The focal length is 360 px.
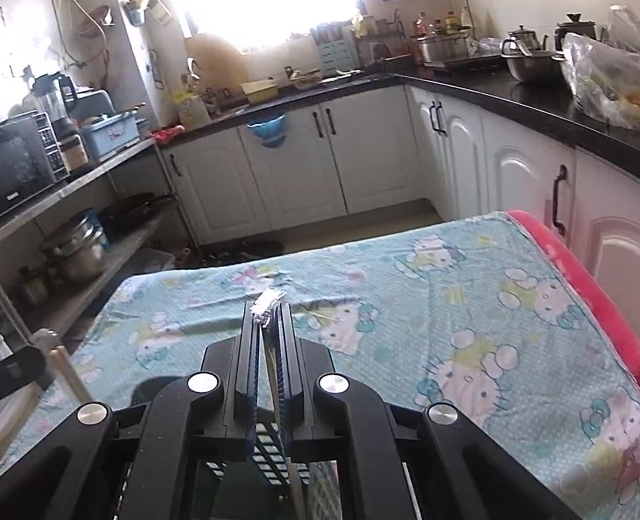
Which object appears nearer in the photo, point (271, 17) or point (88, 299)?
point (88, 299)

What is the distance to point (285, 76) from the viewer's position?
6.257 feet

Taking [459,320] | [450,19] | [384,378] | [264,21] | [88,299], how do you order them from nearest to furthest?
1. [384,378]
2. [459,320]
3. [88,299]
4. [450,19]
5. [264,21]

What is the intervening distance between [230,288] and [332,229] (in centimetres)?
130.3

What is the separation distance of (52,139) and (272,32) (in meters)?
1.52

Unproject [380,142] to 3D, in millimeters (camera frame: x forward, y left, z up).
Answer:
(1597, -298, 546)

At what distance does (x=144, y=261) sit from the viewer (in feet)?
4.72

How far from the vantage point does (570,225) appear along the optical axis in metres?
0.49

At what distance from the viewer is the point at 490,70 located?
92.0cm

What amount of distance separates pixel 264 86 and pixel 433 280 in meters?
1.70

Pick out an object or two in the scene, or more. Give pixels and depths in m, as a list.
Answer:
- slotted basket (269, 459): 0.234 m

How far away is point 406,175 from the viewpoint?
1688 mm

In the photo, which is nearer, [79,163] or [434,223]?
[79,163]

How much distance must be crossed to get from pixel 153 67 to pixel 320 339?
6.921ft

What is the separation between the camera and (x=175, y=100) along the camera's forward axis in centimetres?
192.3

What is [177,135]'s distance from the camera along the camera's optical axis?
5.191 feet

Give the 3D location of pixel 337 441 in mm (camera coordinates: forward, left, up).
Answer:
(72, -5, -41)

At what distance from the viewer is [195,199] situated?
1.76 meters
